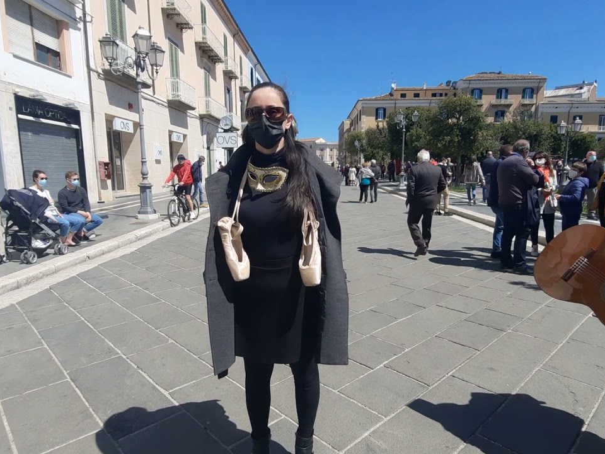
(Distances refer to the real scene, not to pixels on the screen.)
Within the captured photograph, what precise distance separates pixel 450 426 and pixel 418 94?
6868 cm

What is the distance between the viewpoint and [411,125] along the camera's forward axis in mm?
37996

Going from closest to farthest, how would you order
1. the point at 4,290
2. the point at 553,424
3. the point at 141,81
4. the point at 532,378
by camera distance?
the point at 553,424 < the point at 532,378 < the point at 4,290 < the point at 141,81

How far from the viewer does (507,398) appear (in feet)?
8.06

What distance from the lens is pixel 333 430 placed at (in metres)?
2.22

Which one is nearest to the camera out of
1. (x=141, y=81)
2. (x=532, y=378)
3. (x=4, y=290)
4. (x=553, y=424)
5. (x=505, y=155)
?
(x=553, y=424)

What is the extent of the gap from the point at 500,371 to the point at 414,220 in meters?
3.85

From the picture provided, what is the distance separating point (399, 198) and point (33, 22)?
590 inches

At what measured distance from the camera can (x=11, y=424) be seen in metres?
2.37

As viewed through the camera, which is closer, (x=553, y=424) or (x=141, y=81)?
(x=553, y=424)

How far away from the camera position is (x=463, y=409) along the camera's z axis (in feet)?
7.75

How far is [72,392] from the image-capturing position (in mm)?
2690

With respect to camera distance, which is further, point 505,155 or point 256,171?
point 505,155

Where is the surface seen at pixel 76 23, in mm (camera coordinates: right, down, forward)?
(-7525, -6796, 13683)

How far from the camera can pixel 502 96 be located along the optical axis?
55.9m

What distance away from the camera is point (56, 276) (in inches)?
218

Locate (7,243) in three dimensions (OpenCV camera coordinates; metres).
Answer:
(-4.37, 0.25, 6.12)

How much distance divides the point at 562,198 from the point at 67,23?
49.3ft

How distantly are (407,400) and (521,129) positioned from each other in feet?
160

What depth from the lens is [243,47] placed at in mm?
37721

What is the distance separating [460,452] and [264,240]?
1.50 m

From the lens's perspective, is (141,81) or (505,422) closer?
(505,422)

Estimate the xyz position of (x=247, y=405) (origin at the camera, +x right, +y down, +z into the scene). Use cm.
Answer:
(-25, 81, 182)
